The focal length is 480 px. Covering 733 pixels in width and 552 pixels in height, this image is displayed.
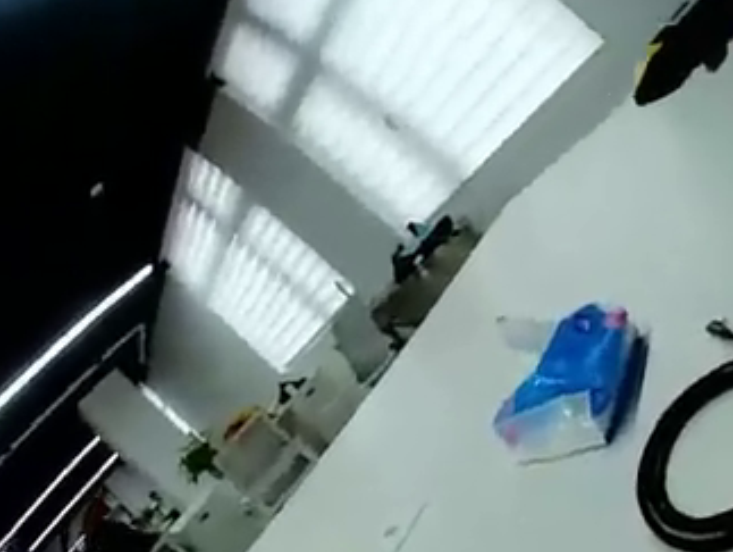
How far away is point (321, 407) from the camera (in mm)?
3147

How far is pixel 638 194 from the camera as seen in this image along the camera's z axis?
687 millimetres

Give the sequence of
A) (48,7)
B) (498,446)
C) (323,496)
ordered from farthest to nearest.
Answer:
(48,7), (323,496), (498,446)

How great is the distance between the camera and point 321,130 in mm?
2776

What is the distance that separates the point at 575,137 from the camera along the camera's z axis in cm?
203.6

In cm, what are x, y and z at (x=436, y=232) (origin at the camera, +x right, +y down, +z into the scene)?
(34.3, -21.7, 234.3)

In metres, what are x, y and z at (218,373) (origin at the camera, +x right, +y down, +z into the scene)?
(-1.627, 1.053, 5.054)

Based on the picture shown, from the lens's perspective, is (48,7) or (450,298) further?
(48,7)

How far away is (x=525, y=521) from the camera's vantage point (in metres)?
0.329

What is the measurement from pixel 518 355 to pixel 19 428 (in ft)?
16.003

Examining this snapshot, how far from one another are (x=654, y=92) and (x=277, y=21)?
2.713 metres

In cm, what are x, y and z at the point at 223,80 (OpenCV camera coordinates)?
(-88.6, -133.5, 291.6)

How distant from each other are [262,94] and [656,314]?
2.848m

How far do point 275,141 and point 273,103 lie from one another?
273 millimetres

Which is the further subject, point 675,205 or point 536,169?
point 536,169

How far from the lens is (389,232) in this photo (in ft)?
9.641

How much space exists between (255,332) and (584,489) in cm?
425.3

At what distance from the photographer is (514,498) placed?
0.370m

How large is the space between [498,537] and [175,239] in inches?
171.38

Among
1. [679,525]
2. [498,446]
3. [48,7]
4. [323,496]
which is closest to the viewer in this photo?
[679,525]

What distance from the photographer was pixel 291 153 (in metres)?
2.989

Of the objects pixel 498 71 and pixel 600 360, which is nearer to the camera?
pixel 600 360

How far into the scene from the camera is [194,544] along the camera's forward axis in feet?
7.908
